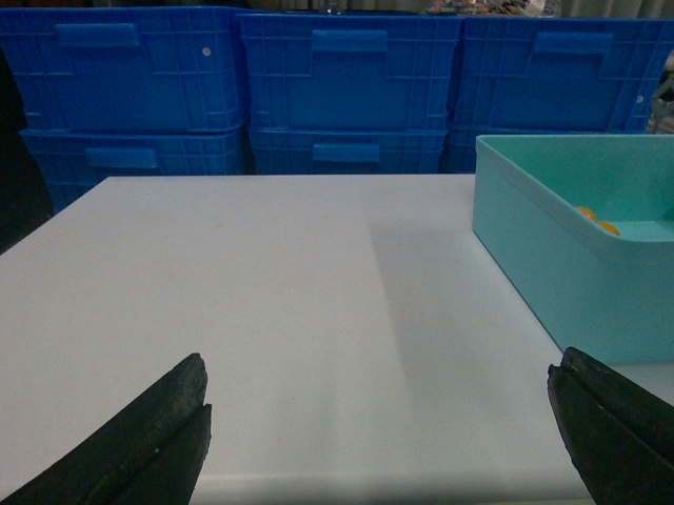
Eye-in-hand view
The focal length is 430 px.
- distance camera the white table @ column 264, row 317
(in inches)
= 13.4
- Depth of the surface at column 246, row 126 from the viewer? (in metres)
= 0.656
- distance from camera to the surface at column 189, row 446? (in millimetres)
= 89
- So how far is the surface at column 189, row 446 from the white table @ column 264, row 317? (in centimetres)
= 25.3
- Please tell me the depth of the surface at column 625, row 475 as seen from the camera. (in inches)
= 3.1
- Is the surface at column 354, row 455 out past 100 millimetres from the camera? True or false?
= True
